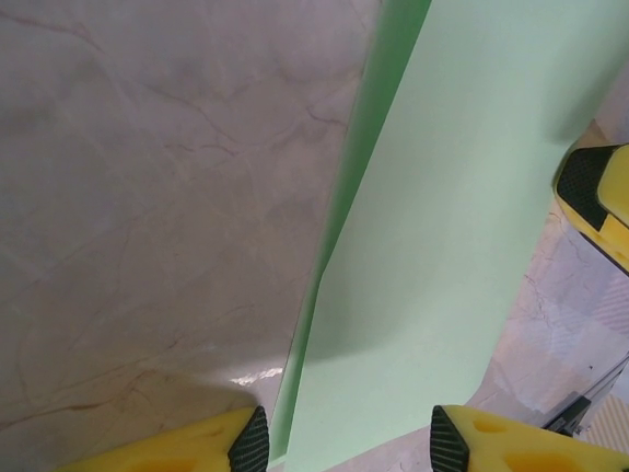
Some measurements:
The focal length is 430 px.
Laterally, the creased mint-green paper sheet at pixel (507,79) lies away from the gripper tips by 0.035 m right.
The along-axis distance from the fingertips to the creased mint-green paper sheet at pixel (507,79) works out to 0.035 m.
